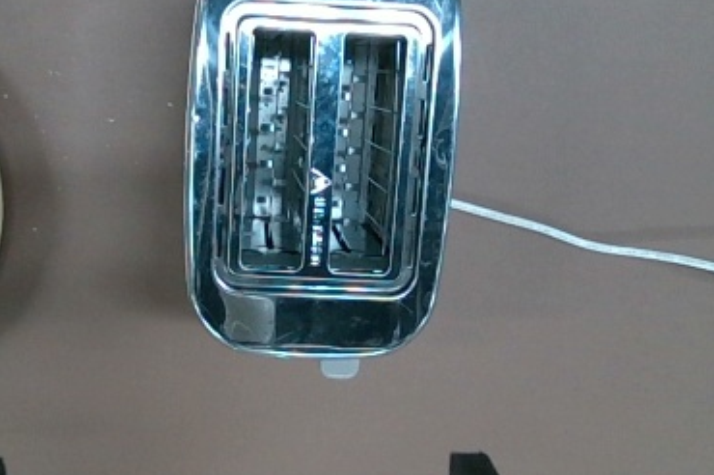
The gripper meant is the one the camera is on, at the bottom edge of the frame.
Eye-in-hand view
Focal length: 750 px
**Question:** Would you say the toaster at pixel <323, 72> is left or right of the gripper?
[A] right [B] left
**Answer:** A

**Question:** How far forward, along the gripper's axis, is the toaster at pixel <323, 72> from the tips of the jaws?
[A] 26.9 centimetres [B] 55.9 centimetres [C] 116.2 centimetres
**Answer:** A

